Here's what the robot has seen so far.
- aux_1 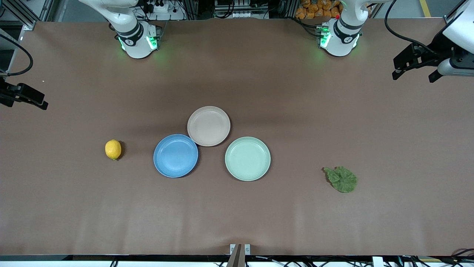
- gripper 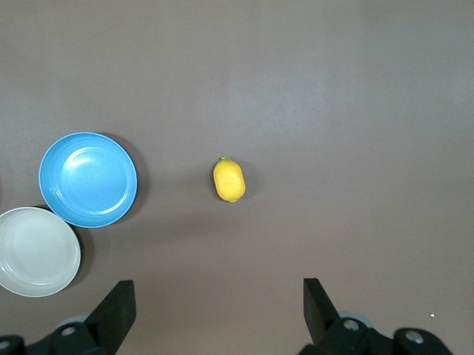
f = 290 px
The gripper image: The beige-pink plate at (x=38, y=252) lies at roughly 0.616 meters from the camera.
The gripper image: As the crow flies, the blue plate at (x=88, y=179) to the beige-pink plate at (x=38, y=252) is 0.197 meters.
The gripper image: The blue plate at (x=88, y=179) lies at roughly 0.602 meters from the camera.
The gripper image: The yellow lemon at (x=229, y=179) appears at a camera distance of 0.554 meters.
